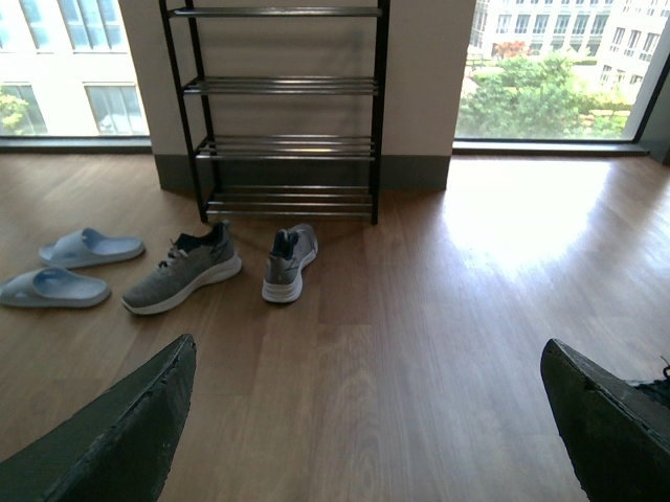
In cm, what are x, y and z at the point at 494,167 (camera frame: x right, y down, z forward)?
(58.9, -32.7, 153.7)

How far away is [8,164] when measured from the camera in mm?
1499

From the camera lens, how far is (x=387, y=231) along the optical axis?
3.792 feet

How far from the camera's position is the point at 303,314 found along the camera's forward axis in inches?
34.14

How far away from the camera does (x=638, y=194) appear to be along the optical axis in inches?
53.51

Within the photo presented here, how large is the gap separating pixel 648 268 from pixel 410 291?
0.61m

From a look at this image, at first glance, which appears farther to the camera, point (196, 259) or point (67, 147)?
point (67, 147)

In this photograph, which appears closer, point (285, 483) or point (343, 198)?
point (285, 483)

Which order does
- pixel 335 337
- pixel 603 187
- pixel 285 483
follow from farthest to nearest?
1. pixel 603 187
2. pixel 335 337
3. pixel 285 483

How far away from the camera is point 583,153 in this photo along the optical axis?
5.471 ft

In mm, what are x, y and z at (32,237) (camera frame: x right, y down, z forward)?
(-800, -48, 1093)

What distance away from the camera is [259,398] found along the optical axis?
0.70 m

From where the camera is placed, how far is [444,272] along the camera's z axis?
1004mm

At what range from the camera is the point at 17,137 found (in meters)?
1.68

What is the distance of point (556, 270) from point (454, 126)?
0.53 meters

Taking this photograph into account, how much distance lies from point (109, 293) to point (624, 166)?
1.76 meters

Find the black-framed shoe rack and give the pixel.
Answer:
(283, 105)

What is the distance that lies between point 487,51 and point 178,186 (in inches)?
49.49
